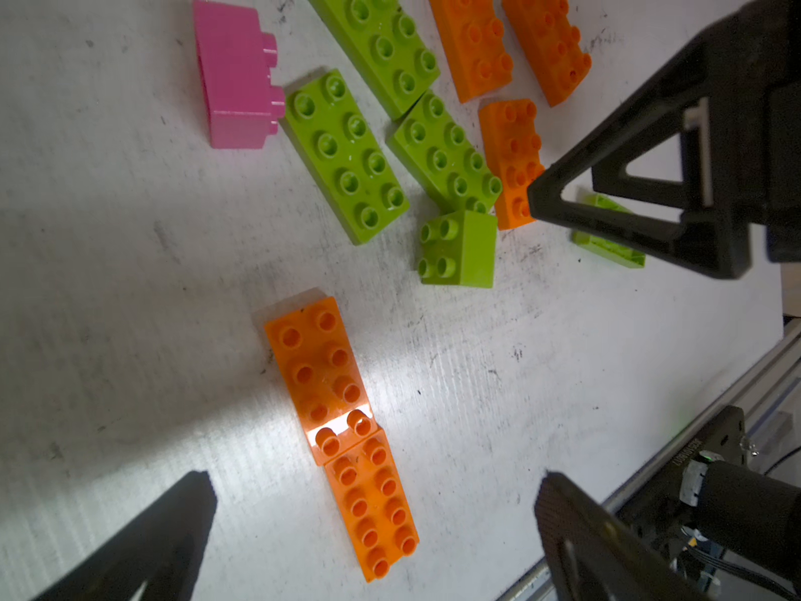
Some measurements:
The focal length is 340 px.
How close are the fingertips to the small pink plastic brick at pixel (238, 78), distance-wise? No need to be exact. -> The distance separating the small pink plastic brick at pixel (238, 78) from the fingertips is 5 in.
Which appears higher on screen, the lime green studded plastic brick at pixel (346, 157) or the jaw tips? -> In the photo, the lime green studded plastic brick at pixel (346, 157) appears higher than the jaw tips.
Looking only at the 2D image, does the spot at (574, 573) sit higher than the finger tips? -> No.
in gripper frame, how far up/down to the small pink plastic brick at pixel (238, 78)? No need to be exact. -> The gripper's vertical error to the small pink plastic brick at pixel (238, 78), expressed in its own frame, is 4 in up.
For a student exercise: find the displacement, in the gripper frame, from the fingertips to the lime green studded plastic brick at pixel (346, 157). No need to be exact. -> I can touch the lime green studded plastic brick at pixel (346, 157) with my fingertips by moving 0 in to the left, 3 in up and 4 in forward.
